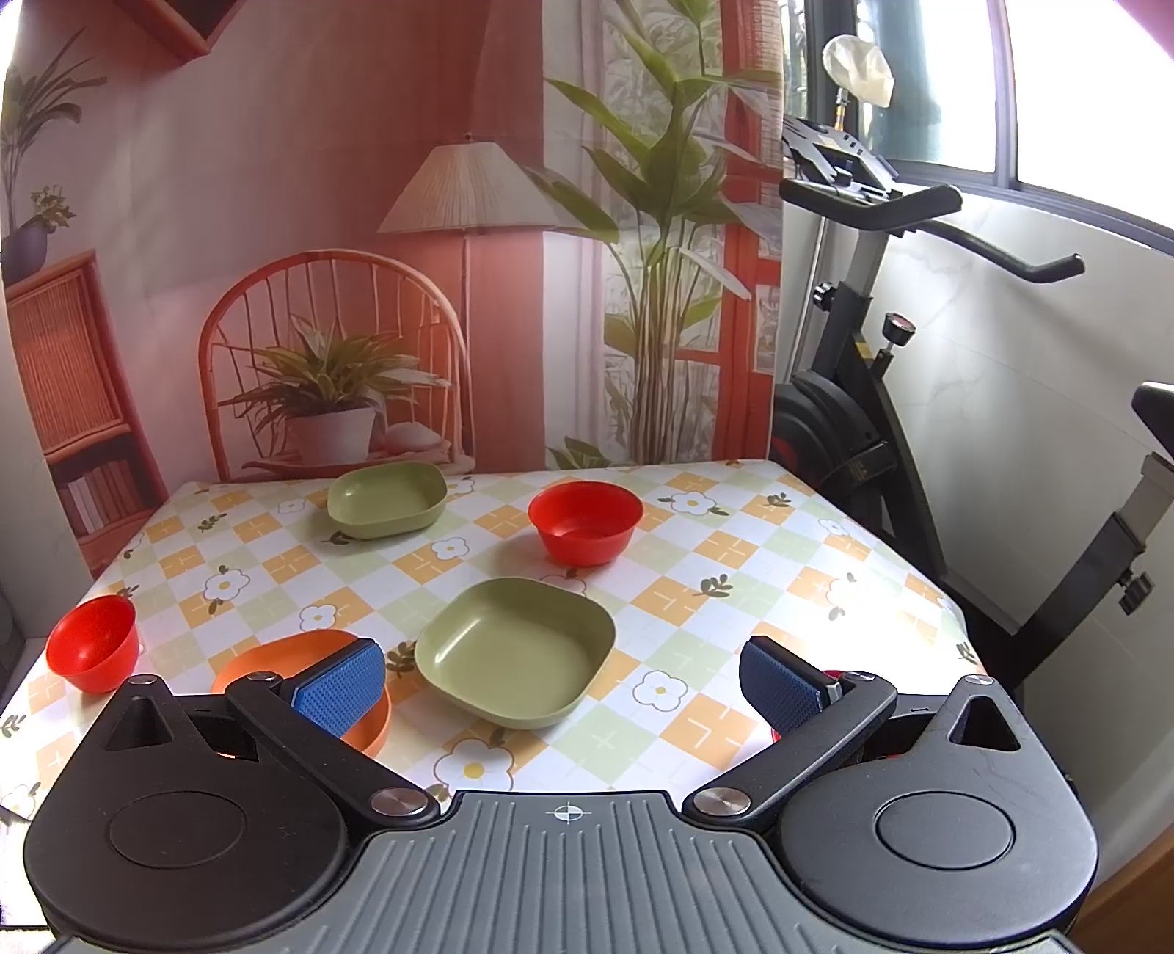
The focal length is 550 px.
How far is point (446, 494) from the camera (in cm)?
63.3
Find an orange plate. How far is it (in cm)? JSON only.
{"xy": [283, 657], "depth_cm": 41.3}
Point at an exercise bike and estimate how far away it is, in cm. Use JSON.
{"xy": [837, 435], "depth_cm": 86.1}
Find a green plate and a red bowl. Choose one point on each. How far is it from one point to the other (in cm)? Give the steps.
Green plate: at (515, 650), depth ≈ 46.0 cm
Red bowl: at (585, 521), depth ≈ 61.4 cm
Offset in the image plane ≈ 12.7 cm
Depth offset = 61.4 − 46.0 = 15.4 cm
Straight-line distance = √(offset in the image plane² + depth offset²) = √(12.7² + 15.4²) = 20.0 cm
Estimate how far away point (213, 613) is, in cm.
48.5
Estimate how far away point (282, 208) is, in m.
0.578
